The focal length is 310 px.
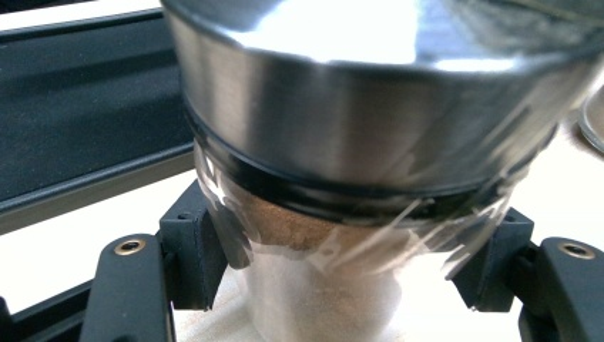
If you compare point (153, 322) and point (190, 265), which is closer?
point (153, 322)

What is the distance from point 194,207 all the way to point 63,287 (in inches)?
4.01

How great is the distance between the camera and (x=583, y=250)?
0.207ft

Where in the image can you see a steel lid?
[356, 128]

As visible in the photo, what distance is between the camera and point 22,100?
19.7cm

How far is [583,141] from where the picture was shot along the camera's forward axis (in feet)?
0.651

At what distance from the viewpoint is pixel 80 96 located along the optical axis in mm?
201

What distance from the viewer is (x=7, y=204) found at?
5.34 inches

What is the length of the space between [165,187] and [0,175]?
0.257 feet

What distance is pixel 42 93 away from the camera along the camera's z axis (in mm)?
203

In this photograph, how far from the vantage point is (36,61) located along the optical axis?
23.0 cm

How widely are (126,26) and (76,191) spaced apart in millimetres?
198

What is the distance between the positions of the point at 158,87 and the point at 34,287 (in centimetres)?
13.3

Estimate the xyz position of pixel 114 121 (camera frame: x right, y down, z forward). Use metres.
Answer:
(-0.112, -0.030, 0.184)

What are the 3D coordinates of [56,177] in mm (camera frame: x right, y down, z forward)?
(-123, 3, 154)

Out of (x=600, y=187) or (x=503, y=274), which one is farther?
(x=600, y=187)

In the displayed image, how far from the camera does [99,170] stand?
0.151m

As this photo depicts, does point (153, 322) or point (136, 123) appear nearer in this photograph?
point (153, 322)
